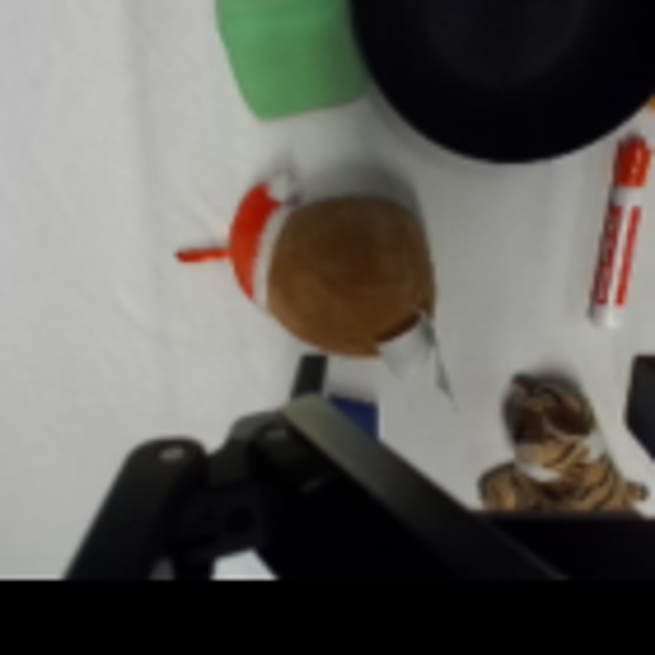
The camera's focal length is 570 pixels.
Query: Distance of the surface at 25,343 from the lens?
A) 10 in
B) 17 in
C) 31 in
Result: B) 17 in
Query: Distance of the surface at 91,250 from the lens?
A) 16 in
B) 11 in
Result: A) 16 in
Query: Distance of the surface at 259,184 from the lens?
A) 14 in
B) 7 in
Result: A) 14 in
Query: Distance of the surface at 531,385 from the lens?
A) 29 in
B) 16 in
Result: B) 16 in
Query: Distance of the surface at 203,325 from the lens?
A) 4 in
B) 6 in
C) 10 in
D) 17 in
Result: D) 17 in
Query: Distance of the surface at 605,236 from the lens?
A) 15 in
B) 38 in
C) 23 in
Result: A) 15 in
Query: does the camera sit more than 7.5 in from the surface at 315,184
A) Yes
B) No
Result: A) Yes
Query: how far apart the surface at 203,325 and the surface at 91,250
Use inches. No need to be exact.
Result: 4 in
